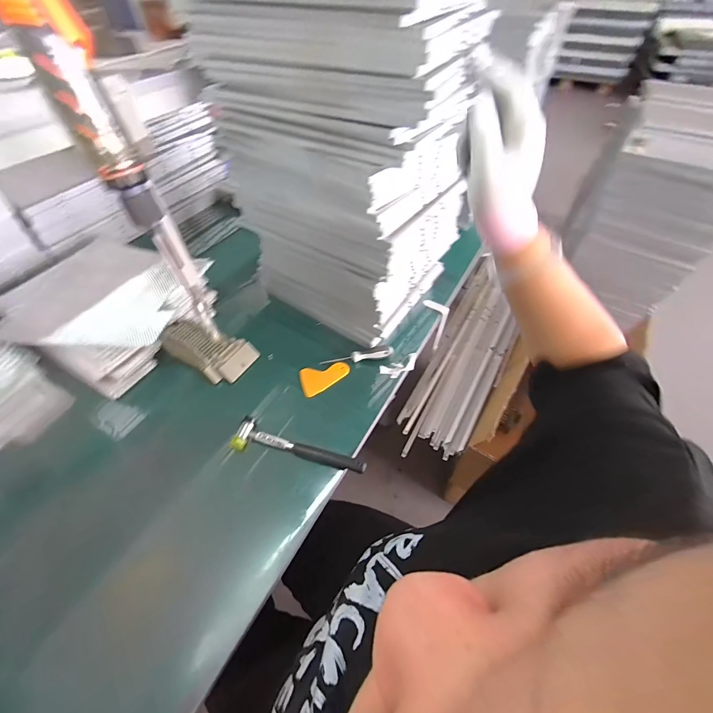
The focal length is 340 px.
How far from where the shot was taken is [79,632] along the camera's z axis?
2.200 feet

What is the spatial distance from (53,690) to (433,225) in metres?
1.102

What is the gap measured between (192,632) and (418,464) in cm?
84.3

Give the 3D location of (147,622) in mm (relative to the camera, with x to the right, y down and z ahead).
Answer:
(-503, 640, 816)

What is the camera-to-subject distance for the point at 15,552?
61.4 cm

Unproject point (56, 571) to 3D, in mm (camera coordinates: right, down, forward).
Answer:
(-571, 408, 644)

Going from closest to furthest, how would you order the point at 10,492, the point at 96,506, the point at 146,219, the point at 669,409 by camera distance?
the point at 146,219
the point at 10,492
the point at 96,506
the point at 669,409

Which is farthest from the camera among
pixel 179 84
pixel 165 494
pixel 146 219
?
pixel 165 494

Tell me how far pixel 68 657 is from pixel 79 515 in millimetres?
252

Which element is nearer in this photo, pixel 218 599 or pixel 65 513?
pixel 65 513

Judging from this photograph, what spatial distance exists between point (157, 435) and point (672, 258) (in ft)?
5.585

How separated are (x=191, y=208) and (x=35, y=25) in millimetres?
1013

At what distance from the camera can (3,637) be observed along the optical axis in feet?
1.919

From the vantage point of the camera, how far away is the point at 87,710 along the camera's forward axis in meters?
0.656

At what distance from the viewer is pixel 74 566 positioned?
0.681 meters

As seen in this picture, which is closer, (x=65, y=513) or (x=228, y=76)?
(x=228, y=76)

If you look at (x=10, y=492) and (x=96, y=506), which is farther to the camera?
(x=96, y=506)

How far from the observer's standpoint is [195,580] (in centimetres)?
93.5

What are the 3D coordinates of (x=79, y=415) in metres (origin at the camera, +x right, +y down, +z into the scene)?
(-0.601, 0.129, 0.736)

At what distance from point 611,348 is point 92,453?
977 mm

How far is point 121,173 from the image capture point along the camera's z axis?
0.260 metres

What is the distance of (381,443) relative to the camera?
137.7 cm

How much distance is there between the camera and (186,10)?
0.421 meters
